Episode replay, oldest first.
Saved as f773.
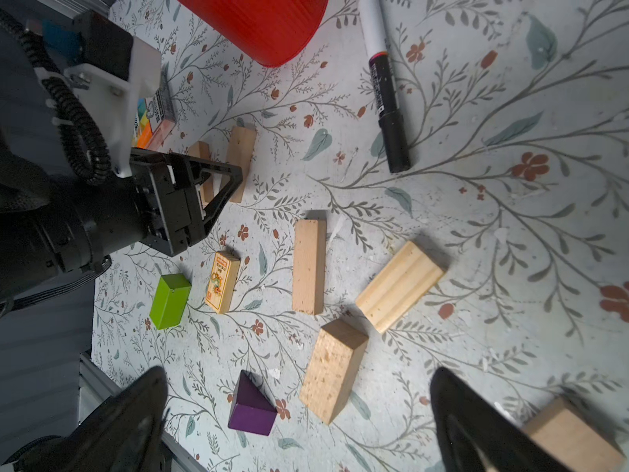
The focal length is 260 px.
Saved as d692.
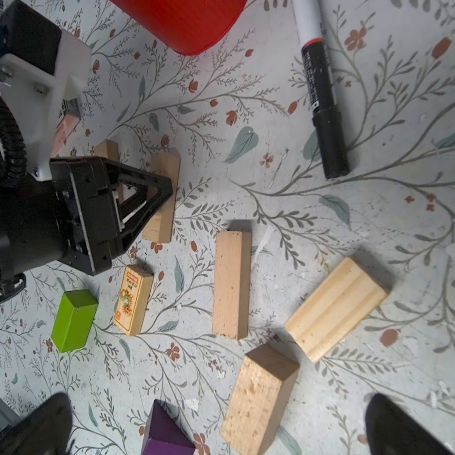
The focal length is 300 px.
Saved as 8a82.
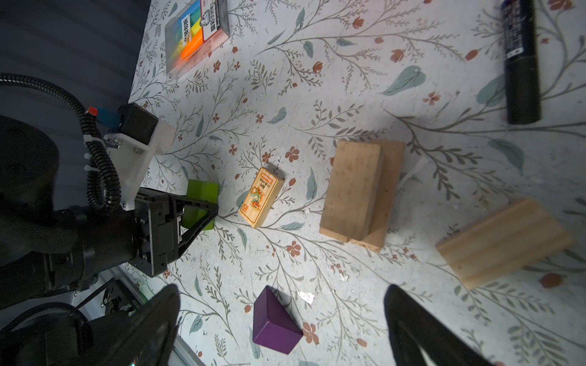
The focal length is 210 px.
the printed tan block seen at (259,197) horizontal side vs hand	left
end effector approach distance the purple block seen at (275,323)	5 cm
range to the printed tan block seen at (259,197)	23 cm
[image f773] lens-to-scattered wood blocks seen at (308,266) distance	22 cm
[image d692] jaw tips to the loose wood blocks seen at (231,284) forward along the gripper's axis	12 cm
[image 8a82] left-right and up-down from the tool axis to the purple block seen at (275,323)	left: 0 cm / down: 11 cm
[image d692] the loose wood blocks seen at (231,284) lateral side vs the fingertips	right
